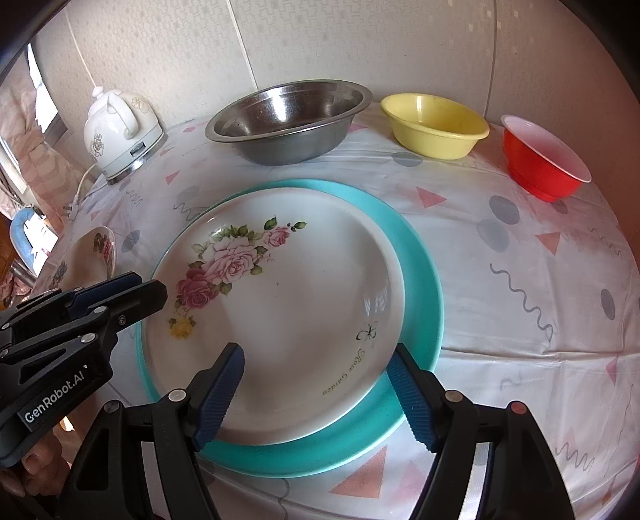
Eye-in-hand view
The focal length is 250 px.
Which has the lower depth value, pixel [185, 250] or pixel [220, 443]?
pixel [220, 443]

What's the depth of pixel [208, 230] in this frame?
6.5 inches

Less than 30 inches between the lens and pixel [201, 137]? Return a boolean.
true

